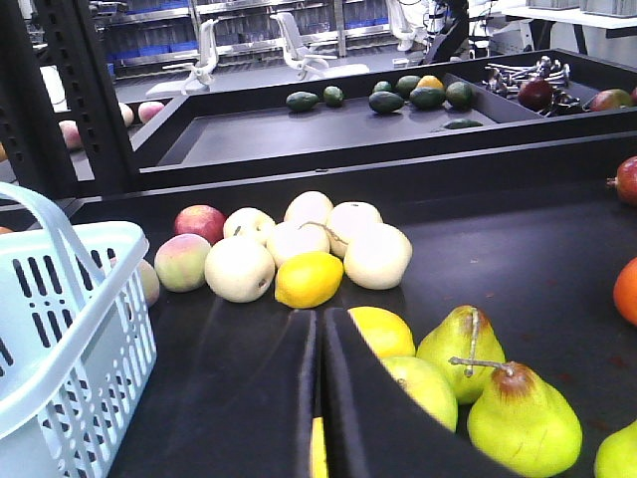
Input: Which of the surface at [369, 319] and the surface at [55, 208] is the camera farther from?
Output: surface at [369, 319]
Input: What's the z-distance of the surface at [572, 76] from the camera in m? No need to be exact.
Output: 1.42
Input: From the camera, how far is the surface at [382, 152] in m? No need to be exact.
Output: 0.91
Input: Find the difference in distance from the camera, the surface at [43, 180] versus the surface at [478, 222]. [m] No need to be exact.
Output: 0.12
